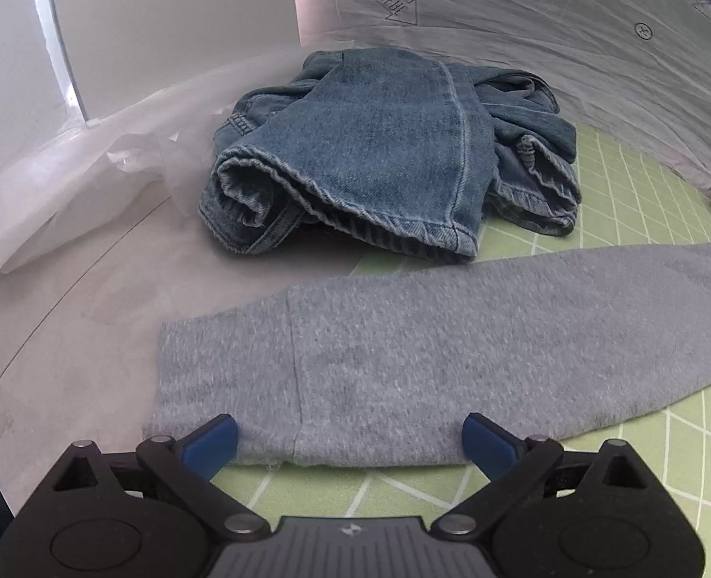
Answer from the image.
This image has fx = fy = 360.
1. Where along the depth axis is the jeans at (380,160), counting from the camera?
8.4 in
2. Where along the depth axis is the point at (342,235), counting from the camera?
9.4 in
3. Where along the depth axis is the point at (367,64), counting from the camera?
11.6 in
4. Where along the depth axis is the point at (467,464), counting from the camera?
5.4 in
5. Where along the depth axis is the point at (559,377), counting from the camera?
6.5 in
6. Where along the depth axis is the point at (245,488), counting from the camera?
5.2 in
